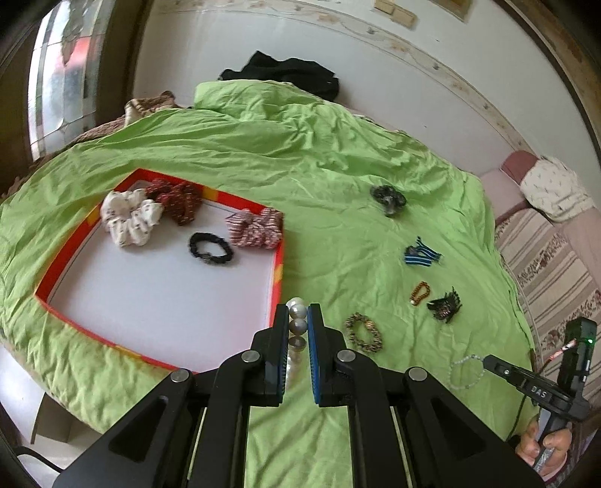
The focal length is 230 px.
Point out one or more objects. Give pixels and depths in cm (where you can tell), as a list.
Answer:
- black hair tie [210,248]
- pearl bead bracelet [297,308]
- brown beaded bracelet [363,333]
- red-rimmed white tray [276,285]: 26.5 cm

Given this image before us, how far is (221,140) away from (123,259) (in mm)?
392

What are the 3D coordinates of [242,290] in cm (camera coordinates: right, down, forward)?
(-6.7, 4.7, 26.5)

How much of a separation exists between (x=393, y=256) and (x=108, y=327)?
1.585 feet

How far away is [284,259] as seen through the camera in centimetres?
33.5

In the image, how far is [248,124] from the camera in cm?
52.7

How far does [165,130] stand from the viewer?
1.519ft

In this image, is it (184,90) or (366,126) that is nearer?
(366,126)

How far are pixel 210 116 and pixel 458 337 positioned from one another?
79.2 centimetres

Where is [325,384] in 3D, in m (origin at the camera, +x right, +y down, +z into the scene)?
(0.009, 0.045, 0.069)

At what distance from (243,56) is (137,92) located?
595 mm

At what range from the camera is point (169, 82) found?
73.4 centimetres

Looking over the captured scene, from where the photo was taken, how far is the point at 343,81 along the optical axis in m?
0.712

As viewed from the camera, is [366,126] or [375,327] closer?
[375,327]

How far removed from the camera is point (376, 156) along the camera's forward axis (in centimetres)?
60.2

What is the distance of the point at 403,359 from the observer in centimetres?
27.3

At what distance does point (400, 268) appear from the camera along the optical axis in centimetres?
42.3

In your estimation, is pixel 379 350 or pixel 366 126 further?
pixel 366 126
